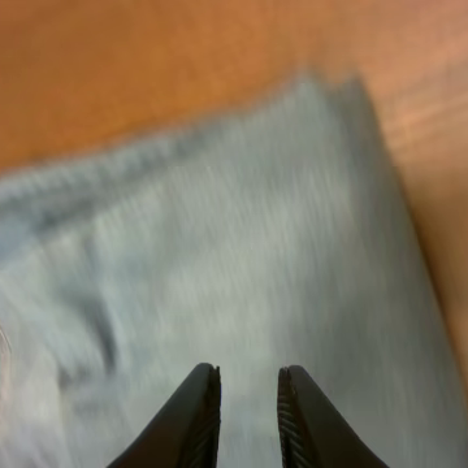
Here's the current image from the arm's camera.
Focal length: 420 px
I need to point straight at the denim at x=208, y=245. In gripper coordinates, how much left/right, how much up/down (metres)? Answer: You'd move 0.022 metres to the left and 0.032 metres down.
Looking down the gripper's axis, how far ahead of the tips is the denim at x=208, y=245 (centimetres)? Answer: About 13.7 centimetres, forward only.
